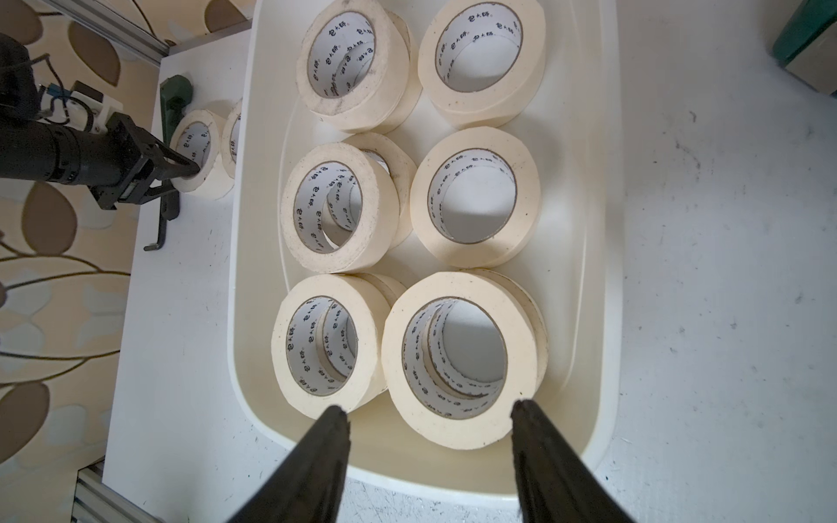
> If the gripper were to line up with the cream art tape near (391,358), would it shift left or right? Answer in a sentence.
For alignment with the cream art tape near (391,358), the direction of travel is left.
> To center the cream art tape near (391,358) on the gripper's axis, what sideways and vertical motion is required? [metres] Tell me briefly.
Move the gripper 0.026 metres left and 0.083 metres down.
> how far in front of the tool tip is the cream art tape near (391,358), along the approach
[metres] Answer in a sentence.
The approach-axis offset between the TCP and the cream art tape near (391,358) is 0.113 metres.
